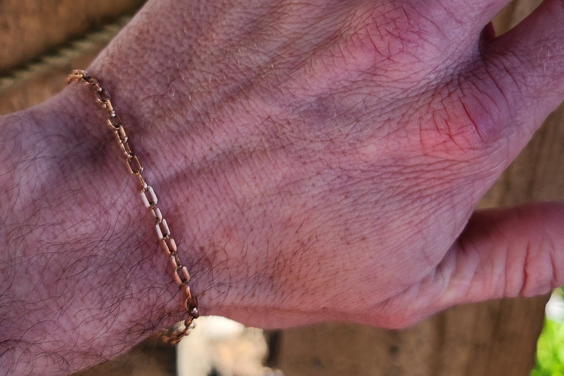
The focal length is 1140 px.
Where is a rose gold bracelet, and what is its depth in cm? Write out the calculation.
Position in the image: (147, 199)
Endpoints: (83, 70), (193, 321)
Size in the image = √((193 − 83)² + (321 − 70)²) = 274 px
True size ≈ 6.6 cm
Depth = focal length × true size ÷ size in the image = 1140 × 6.6 ÷ 274 = 27.5 cm
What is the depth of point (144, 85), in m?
0.283
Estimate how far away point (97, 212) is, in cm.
27.3
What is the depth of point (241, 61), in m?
0.280
